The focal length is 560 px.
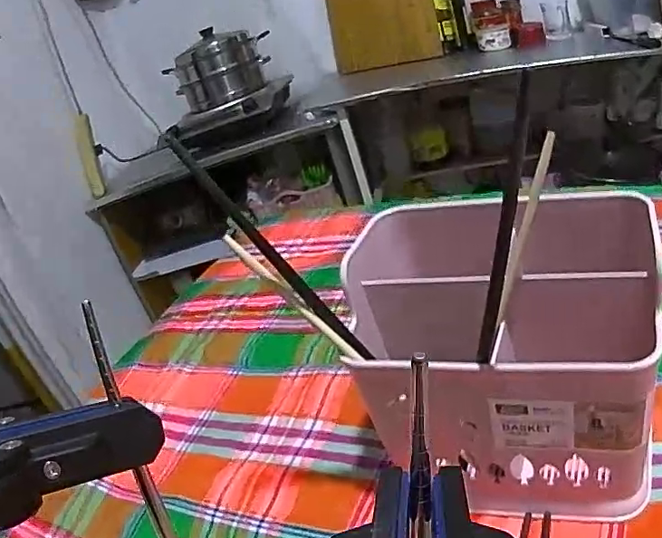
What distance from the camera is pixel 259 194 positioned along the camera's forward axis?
58.29 inches

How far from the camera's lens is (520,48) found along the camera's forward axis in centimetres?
140.1

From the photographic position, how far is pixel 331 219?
2.330 ft

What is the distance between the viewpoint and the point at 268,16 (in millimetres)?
1655

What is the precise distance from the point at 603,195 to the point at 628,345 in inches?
2.92

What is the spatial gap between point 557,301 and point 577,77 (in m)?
1.546

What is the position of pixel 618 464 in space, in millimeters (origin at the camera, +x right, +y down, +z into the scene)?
(134, 90, 225)

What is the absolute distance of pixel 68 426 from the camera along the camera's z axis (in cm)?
14.2

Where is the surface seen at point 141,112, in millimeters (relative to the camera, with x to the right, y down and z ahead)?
(-658, -546, 1799)

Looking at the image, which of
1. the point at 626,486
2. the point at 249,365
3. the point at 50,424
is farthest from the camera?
the point at 249,365

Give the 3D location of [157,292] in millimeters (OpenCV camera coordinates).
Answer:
(-545, 61, 1689)

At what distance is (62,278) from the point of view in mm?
1377

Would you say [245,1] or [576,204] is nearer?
[576,204]

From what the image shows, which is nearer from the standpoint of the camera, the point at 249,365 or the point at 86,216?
the point at 249,365

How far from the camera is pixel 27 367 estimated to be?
1.400 m

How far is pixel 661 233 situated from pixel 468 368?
1.175 feet

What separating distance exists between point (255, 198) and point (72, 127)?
1.916 feet

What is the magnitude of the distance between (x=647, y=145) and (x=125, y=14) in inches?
66.77

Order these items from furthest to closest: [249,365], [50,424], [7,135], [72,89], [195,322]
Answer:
[72,89], [7,135], [195,322], [249,365], [50,424]

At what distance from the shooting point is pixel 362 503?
0.309 meters

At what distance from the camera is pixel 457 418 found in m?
0.249

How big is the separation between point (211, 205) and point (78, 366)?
592 mm

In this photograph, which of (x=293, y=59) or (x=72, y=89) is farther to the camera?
(x=293, y=59)
